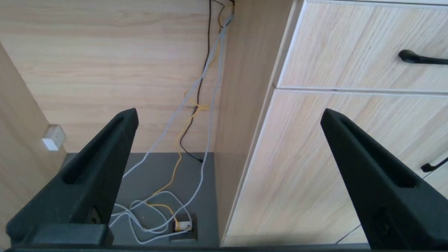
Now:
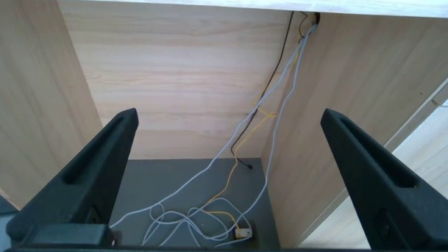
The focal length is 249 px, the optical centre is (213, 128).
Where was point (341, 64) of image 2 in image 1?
[241, 53]
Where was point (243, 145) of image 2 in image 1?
[191, 138]
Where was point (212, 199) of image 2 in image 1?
[157, 192]
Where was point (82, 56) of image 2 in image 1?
[9, 47]
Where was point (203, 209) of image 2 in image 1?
[146, 201]
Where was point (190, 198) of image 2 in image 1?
[135, 190]
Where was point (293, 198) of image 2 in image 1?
[224, 191]
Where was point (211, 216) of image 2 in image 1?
[153, 209]
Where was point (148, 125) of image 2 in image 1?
[90, 118]
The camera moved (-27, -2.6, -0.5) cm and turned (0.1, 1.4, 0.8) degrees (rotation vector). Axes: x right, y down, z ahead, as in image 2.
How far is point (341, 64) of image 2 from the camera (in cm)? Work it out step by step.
Match in image 1: (241, 53)
Lens distortion: small
Without the rotation = (241, 53) rotated by (-0.1, -1.4, -0.8) degrees = (234, 53)
Disparity in x = 234 - 341 = -107 px
Pixels from centre = 234 - 213 = 21 px
Depth = (focal length * move right - pixels from centre * move ahead) / disparity = (249 * (-27) - 21 * (-0.5)) / (-107) = (-6723 - (-10.5)) / (-107) = -6712.5 / (-107) = 62.7 cm
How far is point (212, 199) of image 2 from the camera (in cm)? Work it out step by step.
Match in image 1: (157, 192)
Lens distortion: small
Without the rotation = (157, 192) rotated by (-0.1, -1.4, -0.8) degrees = (151, 194)
Disparity in x = 151 - 212 = -61 px
Pixels from centre = 151 - 213 = -62 px
Depth = (focal length * move right - pixels from centre * move ahead) / disparity = (249 * (-27) - (-62) * (-0.5)) / (-61) = (-6723 - 31) / (-61) = -6754 / (-61) = 110.7 cm
